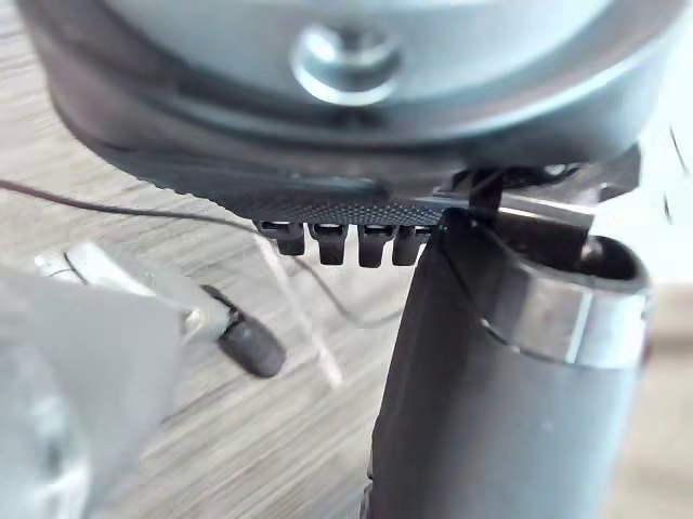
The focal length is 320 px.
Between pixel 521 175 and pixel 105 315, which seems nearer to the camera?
pixel 521 175

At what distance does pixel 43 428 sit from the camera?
0.401 feet

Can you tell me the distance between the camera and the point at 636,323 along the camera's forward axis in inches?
2.08

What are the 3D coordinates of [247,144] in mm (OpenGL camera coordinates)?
(-19, 22, -54)

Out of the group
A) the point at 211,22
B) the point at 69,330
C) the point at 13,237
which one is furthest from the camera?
the point at 13,237

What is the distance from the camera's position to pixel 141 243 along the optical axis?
527 mm

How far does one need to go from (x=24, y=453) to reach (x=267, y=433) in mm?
467

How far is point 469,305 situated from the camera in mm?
56

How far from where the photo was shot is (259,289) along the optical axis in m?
0.569

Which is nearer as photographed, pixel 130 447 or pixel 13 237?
pixel 130 447

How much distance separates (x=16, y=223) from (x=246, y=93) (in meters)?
0.666

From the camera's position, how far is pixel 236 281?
560mm

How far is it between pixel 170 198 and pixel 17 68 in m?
0.332

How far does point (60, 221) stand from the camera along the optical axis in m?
0.499

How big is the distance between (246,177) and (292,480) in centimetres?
59.8

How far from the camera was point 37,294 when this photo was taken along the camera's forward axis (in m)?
0.162

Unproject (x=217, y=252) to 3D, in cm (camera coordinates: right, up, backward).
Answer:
(-24.9, 4.3, -55.8)

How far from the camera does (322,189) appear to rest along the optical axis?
65 mm

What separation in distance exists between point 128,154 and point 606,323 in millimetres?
88

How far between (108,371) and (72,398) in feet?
0.109

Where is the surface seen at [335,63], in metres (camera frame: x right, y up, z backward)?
(-0.004, 0.031, -0.047)

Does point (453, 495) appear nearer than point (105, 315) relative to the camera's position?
Yes

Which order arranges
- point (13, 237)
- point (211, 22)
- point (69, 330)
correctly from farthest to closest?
point (13, 237) → point (69, 330) → point (211, 22)
